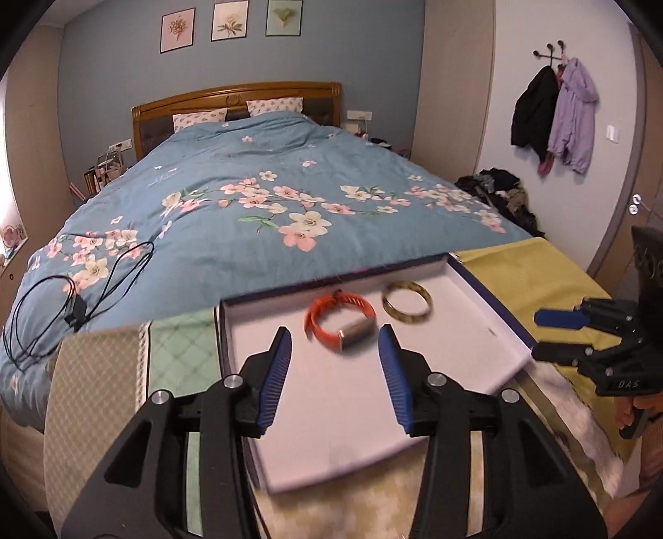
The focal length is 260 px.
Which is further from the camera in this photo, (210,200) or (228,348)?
(210,200)

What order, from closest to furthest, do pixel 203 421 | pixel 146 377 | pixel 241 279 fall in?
pixel 203 421
pixel 146 377
pixel 241 279

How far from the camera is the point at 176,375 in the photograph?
19.5cm

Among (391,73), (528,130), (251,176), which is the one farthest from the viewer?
(391,73)

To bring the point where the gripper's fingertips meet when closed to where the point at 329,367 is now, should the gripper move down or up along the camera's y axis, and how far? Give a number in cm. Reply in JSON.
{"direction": "down", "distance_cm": 5.7}

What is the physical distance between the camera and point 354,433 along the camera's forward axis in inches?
6.83

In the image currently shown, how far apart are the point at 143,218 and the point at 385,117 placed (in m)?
2.313

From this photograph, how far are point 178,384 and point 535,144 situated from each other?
1.830 meters

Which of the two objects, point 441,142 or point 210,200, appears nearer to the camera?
point 210,200

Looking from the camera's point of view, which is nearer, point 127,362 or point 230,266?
point 127,362

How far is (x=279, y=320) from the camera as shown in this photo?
263 millimetres

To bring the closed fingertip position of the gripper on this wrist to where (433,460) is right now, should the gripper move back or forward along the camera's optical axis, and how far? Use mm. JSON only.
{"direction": "back", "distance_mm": 86}

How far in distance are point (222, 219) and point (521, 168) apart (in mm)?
1851

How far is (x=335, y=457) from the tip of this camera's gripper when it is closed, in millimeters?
114

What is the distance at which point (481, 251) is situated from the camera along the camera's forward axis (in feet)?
1.256

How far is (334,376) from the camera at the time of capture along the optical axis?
0.707 feet

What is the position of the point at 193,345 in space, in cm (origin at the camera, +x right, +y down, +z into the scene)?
(-14.4, 8.1, 22.5)

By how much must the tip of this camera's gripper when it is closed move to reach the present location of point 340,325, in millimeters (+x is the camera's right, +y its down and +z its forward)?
(7, 27, 133)

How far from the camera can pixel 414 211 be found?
0.704m

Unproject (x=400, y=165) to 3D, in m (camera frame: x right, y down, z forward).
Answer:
(0.314, -0.478, 1.111)

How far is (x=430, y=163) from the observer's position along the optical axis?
2.259 meters

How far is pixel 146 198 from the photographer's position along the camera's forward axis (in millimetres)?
703

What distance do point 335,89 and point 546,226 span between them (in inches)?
77.90

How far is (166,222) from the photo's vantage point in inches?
21.50

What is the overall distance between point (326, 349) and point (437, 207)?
67.8 cm

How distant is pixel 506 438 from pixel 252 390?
0.258 feet

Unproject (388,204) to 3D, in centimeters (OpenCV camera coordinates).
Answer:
(16.4, -19.1, 74.8)
